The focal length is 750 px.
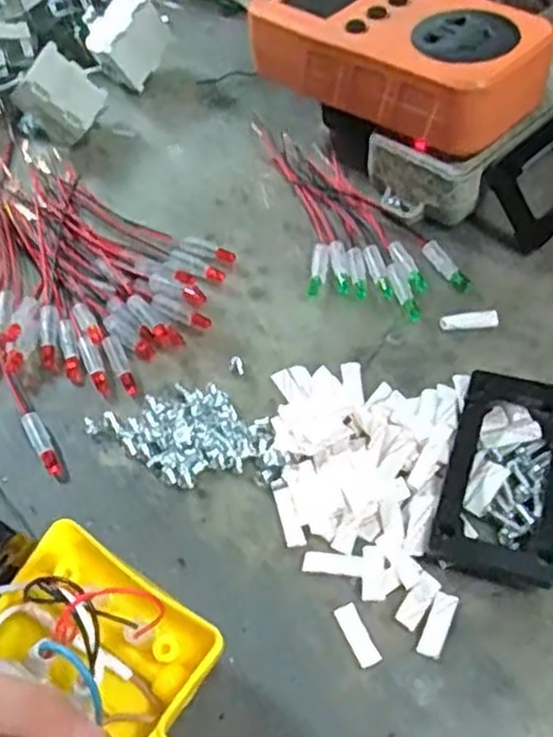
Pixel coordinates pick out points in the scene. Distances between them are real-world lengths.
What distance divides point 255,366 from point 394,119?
0.385 feet

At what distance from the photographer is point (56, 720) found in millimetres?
164

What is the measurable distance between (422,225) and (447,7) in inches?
3.40

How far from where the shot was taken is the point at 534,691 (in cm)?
22.2

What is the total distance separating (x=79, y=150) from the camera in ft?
1.257

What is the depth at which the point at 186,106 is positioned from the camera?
40.3 cm

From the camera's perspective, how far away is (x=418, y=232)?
0.336 m

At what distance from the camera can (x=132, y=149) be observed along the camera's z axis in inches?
15.15

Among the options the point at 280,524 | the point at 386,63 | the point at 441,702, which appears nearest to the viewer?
the point at 441,702

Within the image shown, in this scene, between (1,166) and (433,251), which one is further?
(1,166)

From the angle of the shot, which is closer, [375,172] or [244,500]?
[244,500]

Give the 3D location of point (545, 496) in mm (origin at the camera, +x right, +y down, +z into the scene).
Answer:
(90, 43, 250)

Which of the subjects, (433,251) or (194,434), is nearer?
(194,434)

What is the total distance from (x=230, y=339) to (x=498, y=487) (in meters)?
0.120

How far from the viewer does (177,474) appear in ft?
0.879

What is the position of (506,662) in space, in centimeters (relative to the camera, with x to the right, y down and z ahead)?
(7.1, 9.0, 22.7)

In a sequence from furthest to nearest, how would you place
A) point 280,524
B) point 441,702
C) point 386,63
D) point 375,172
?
point 375,172, point 386,63, point 280,524, point 441,702

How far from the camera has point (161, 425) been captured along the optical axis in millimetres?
279

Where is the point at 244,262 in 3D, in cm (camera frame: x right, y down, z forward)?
(-1.4, -4.6, 33.1)

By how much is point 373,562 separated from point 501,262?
15.1 centimetres

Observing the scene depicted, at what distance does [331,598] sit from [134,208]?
0.208m

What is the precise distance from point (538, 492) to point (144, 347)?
6.23 inches

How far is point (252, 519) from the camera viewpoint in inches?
10.17
